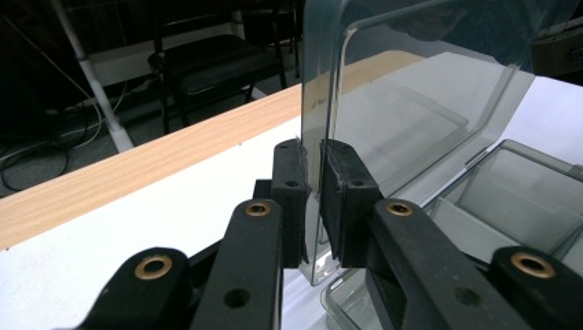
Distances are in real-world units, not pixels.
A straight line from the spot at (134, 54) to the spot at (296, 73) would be 0.94 m long.
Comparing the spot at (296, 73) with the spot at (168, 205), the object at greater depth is the spot at (296, 73).
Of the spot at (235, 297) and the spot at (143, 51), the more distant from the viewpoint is the spot at (143, 51).
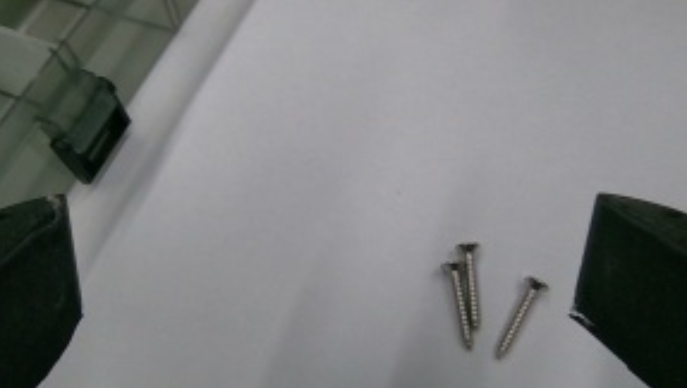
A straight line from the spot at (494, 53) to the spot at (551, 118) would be 0.03 m long.
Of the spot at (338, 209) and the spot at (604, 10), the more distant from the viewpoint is the spot at (604, 10).
